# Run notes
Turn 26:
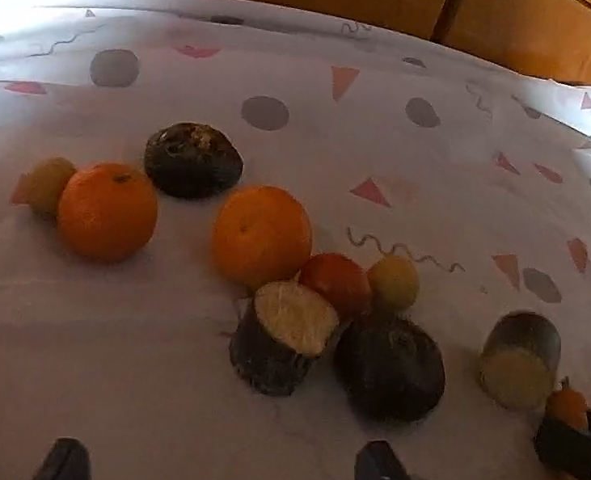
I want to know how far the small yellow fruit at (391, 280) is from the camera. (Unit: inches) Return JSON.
{"answer_in": 8}

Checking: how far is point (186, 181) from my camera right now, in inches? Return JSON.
{"answer_in": 9}

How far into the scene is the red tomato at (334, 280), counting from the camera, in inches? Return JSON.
{"answer_in": 8}

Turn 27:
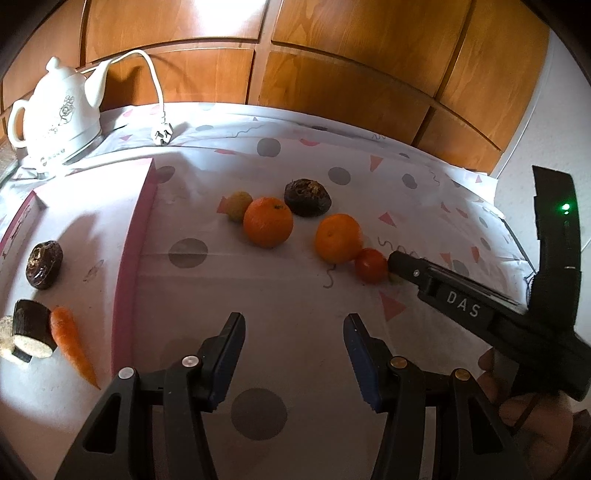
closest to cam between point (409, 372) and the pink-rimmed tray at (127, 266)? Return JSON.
{"answer": "point (409, 372)"}

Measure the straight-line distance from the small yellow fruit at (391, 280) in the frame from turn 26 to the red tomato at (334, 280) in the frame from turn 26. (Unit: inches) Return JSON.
{"answer_in": 1}

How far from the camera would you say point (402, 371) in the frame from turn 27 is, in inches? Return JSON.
{"answer_in": 3}

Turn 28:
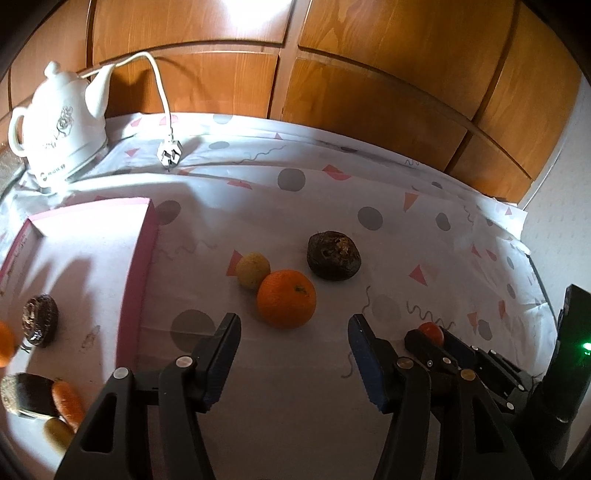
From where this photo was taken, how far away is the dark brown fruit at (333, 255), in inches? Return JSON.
{"answer_in": 7}

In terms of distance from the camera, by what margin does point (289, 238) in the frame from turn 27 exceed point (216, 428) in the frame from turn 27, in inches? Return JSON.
{"answer_in": 4}

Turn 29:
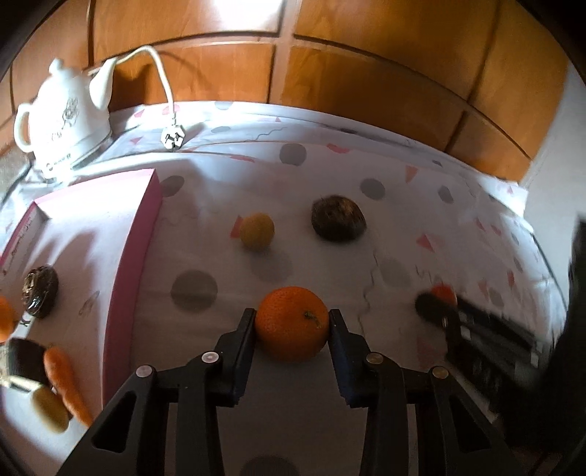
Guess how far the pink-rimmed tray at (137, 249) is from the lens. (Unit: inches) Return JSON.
{"answer_in": 5}

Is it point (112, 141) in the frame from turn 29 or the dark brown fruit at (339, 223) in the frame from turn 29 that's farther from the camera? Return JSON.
{"answer": "point (112, 141) in the frame from turn 29"}

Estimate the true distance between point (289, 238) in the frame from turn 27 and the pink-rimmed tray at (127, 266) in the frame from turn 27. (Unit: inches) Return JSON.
{"answer_in": 5}

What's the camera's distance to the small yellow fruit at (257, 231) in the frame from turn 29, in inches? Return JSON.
{"answer_in": 6}

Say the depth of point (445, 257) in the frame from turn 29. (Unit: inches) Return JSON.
{"answer_in": 8}

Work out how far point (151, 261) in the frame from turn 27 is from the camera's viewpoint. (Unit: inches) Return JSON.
{"answer_in": 6}

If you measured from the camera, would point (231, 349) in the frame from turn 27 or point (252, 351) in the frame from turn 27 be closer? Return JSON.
{"answer": "point (231, 349) in the frame from turn 27"}

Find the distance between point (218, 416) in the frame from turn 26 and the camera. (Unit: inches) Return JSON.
{"answer_in": 6}

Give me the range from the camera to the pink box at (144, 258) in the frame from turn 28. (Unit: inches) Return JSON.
{"answer_in": 6}

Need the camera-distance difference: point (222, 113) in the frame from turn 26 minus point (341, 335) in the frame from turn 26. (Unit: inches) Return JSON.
{"answer_in": 5}

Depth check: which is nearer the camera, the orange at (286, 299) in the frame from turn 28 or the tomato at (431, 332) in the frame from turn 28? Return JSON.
{"answer": "orange"}

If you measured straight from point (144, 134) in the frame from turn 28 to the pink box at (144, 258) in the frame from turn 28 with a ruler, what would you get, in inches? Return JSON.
{"answer_in": 11}

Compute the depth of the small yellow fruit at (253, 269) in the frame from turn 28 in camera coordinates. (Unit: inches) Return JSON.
{"answer_in": 6}

